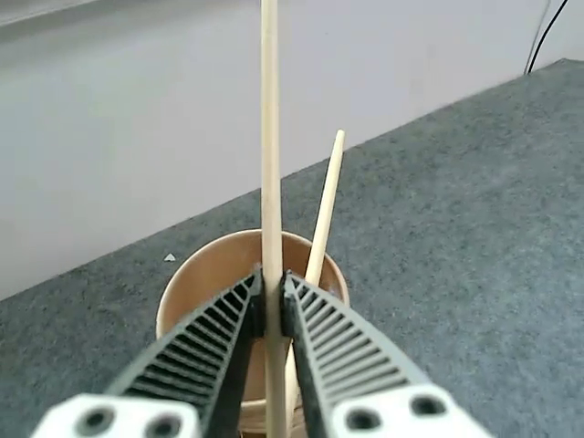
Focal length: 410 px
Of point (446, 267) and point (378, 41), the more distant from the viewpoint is point (378, 41).
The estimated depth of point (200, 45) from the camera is 14.7in.
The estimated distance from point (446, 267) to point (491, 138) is 8.8in.
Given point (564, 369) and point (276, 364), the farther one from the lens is point (564, 369).
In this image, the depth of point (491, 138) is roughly 20.3in.
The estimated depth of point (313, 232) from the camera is 17.2in.
